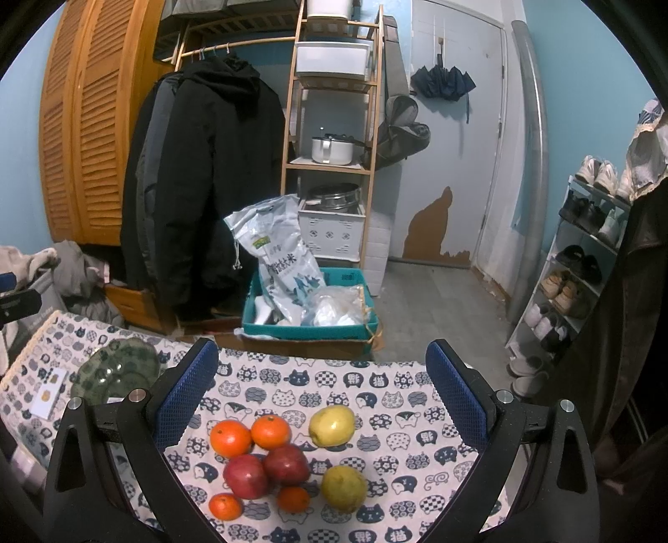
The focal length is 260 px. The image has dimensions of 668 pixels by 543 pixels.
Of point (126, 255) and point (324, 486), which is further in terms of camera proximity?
point (126, 255)

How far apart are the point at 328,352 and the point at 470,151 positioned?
5.156 ft

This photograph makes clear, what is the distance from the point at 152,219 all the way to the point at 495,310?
1769mm

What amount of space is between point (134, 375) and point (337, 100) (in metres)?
1.17

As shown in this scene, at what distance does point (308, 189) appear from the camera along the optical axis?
1044 millimetres

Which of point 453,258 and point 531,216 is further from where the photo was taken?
point 453,258

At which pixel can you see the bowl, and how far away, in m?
(117, 372), 0.405 m

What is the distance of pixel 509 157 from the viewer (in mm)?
1267

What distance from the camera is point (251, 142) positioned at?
749mm

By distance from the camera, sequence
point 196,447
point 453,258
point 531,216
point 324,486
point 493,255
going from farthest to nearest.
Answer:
point 453,258 → point 493,255 → point 531,216 → point 196,447 → point 324,486

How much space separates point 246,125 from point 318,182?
41.4cm

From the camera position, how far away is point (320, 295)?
0.69 meters

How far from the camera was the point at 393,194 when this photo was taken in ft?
3.68

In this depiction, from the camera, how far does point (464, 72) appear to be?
3.583 feet

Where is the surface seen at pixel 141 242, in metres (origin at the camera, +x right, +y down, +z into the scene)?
(-0.565, -0.085, 0.658)

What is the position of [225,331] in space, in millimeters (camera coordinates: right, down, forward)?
(-377, 236, 927)

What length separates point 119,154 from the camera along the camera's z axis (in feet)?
1.96

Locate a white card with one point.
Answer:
[50, 397]

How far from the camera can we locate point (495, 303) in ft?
4.61
